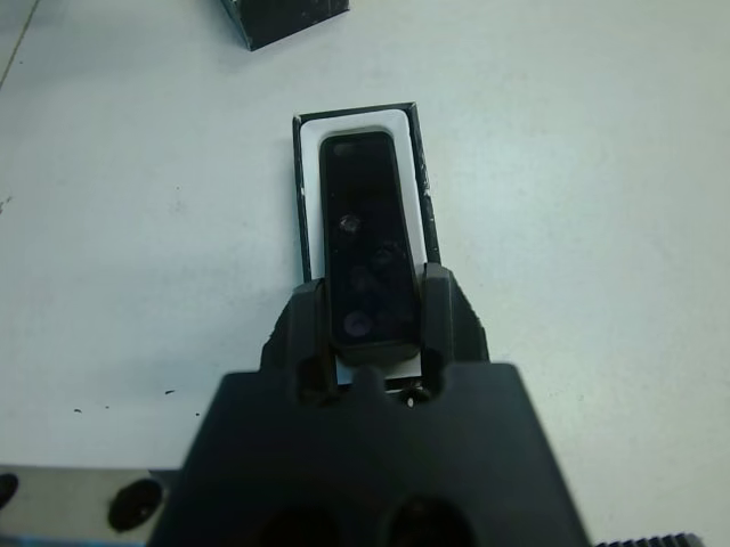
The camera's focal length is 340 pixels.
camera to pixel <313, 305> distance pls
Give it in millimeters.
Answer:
97 mm.
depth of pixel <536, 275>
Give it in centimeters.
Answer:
14.4 cm.
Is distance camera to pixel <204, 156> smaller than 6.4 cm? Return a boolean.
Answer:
False
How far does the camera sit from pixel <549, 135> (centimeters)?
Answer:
15.6 cm.
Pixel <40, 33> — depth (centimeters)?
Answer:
16.0 cm.
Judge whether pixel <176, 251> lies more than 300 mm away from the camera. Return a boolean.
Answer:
False
